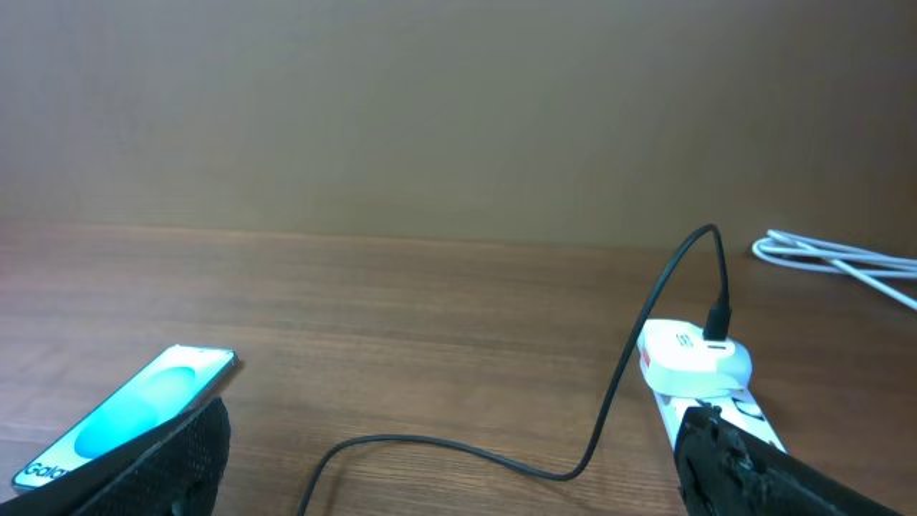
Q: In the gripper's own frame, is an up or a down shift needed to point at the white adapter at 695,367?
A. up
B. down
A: B. down
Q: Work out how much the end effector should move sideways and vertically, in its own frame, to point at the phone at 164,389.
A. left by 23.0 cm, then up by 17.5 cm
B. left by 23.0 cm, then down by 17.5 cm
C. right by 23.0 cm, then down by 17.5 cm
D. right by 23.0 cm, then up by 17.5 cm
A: B. left by 23.0 cm, then down by 17.5 cm
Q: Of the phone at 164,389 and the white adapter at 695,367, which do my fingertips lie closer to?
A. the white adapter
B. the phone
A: A. the white adapter
